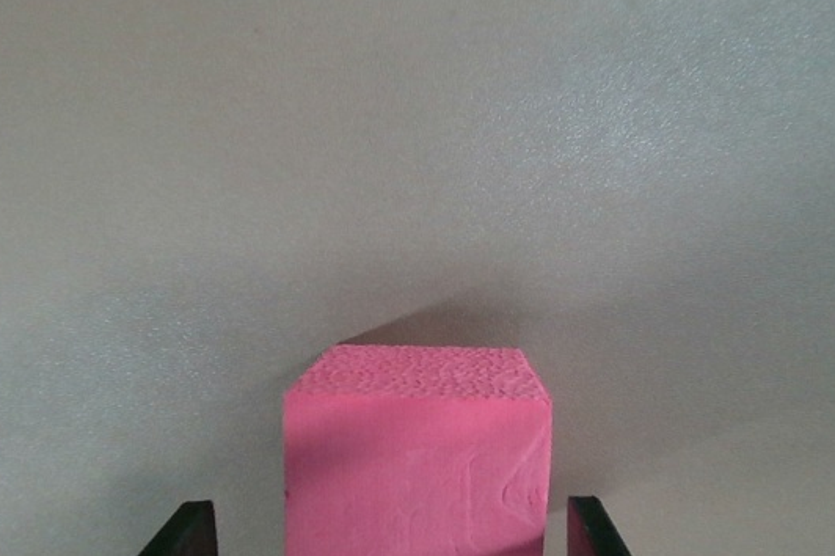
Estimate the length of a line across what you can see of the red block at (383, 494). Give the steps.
Actual size ≈ 5.8 cm
Opposite edges: (286, 492), (547, 499)
Size in the image = √((547 - 286)² + (499 - 492)²) = 261 px
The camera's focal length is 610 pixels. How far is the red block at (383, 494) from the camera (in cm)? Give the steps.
Distance = focal length × actual size / size in the image = 610 × 5.8 / 261 = 13.6 cm
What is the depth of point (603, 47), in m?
0.182
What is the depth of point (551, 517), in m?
0.197
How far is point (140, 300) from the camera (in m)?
0.193
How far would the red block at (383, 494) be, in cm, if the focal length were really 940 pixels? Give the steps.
Distance = focal length × actual size / size in the image = 940 × 5.8 / 261 = 20.9 cm
